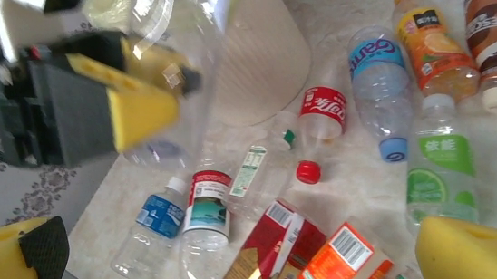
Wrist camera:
Hand placement for shoving the bottle near [381, 91] away from the gripper: left or right side of it, from the camera's view? Answer: left
After giving the photo a quarter turn to the right, is the gripper above or below the bottle near [381, 91]? Answer: above
